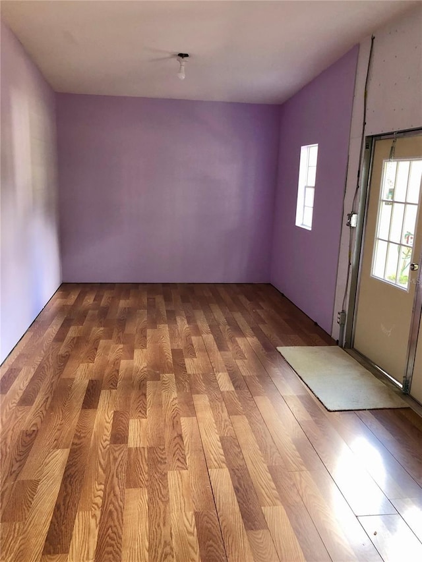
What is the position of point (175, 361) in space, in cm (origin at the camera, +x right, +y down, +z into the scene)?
(-28, 65, 356)

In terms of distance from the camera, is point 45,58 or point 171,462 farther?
point 45,58

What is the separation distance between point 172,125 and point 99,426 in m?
4.37

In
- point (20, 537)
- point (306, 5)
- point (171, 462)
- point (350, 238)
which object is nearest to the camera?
point (20, 537)

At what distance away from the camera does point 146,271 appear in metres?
6.24

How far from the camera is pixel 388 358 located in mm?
3328

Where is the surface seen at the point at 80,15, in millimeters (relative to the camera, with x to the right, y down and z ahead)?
(-920, -1869, 3111)

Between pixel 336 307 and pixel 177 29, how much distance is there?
2.68 m

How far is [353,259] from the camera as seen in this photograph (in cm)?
380

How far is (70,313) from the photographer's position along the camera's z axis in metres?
4.70

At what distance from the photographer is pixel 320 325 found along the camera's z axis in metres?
4.49

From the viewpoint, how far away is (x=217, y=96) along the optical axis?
5.58m

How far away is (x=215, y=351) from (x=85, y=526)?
207 centimetres

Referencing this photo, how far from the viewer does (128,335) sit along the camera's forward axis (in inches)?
161

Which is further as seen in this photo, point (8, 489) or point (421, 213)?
point (421, 213)

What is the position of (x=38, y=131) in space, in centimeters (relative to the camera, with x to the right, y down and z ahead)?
(-180, -156, 461)

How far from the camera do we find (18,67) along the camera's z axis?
3752 mm

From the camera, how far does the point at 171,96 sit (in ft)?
18.5

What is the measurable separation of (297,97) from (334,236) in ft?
6.82

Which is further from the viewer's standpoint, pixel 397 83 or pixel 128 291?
pixel 128 291

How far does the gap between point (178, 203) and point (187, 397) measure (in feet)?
11.9

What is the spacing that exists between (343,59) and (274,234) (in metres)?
2.69

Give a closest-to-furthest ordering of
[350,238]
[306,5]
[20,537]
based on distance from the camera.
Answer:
1. [20,537]
2. [306,5]
3. [350,238]
